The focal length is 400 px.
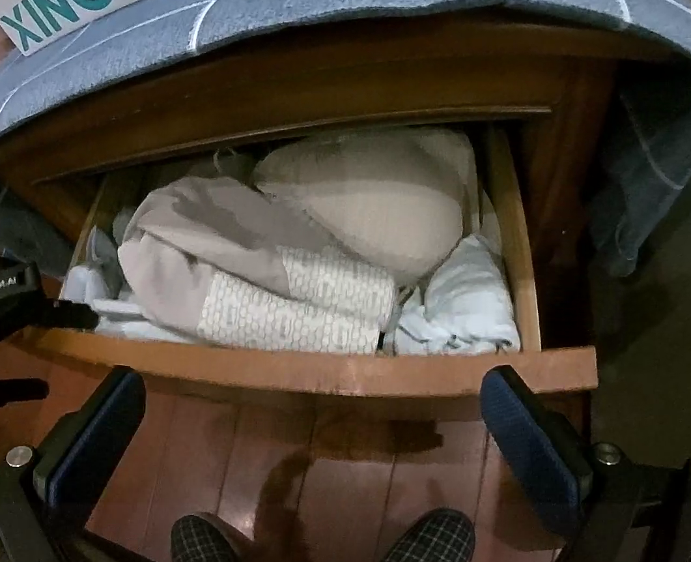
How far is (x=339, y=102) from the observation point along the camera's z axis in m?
0.18

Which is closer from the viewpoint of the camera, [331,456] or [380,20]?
[380,20]

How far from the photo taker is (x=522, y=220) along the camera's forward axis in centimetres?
22.9

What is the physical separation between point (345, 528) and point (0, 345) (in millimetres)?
910

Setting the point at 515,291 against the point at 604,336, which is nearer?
the point at 515,291

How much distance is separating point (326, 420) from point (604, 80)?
0.49m

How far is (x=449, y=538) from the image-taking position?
380 mm

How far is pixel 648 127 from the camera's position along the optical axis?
13.5cm

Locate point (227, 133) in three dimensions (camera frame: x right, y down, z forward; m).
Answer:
(-0.064, -0.080, 0.203)

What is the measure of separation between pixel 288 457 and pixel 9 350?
754 mm

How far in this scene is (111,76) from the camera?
0.11 m

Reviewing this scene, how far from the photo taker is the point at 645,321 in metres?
0.26

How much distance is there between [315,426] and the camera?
519 mm

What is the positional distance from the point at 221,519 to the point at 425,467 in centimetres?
29.2

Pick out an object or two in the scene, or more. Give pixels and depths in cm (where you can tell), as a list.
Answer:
- underwear (296, 306)
- nightstand (290, 97): 17.7 cm

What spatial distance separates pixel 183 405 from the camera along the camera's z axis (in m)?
0.57

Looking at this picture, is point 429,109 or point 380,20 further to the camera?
point 429,109

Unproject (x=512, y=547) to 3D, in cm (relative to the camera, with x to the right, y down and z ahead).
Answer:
(21.4, 33.6, 39.2)
